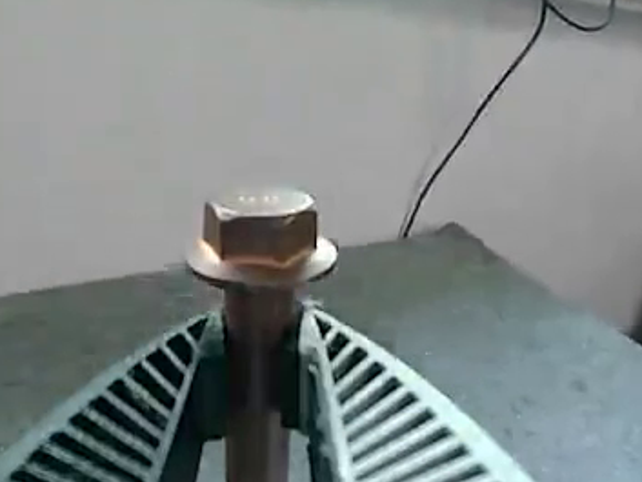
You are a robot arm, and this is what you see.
Prompt: Guess how far the copper bolt at (264,242) is from the lens.
a. 19 inches
b. 2 inches
c. 9 inches
d. 4 inches
Response: d.

Prompt: I'd like the distance from the camera to the spot at (451,475).
a. 4 inches
b. 14 inches
c. 7 inches
d. 28 inches
Response: a.

Prompt: As seen in the photo, which lies farther from the camera: the spot at (410,24) or the spot at (88,315)?
a. the spot at (88,315)
b. the spot at (410,24)
Response: b.

Prompt: How much distance separates the camera from the spot at (135,270)?
a. 21 inches
b. 13 inches
Response: a.

Prompt: Estimate how far the spot at (135,270) lies from the copper bolt at (264,242) in the physical scene.
a. 10 inches
b. 17 inches
Response: b.

Prompt: What's the camera-distance offset of the spot at (581,466) beyond the spot at (419,390)?
a. 15 inches
b. 25 inches
Response: a.

